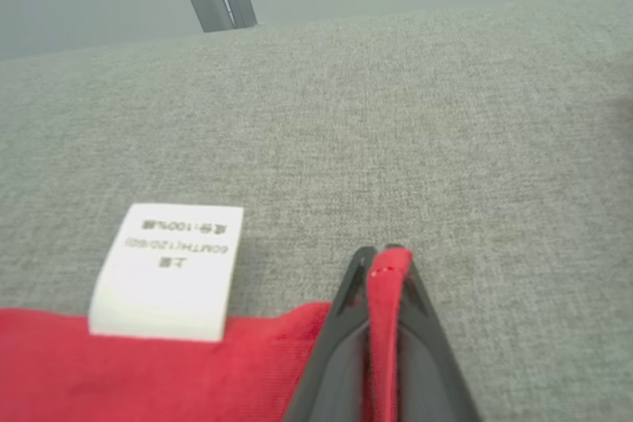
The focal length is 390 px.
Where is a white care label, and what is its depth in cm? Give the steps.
Pixel: (163, 285)
Endpoints: (160, 337), (170, 204)
Size in pixels = sqrt((170 - 160)**2 + (337 - 204)**2) = 133 px
True size ~ 3.1 cm
Distance from the camera = focal length * true size / size in pixels = 390 * 3.1 / 133 = 9.1 cm
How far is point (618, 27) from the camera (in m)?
0.171
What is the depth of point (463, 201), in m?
0.109
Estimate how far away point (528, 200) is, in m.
0.108
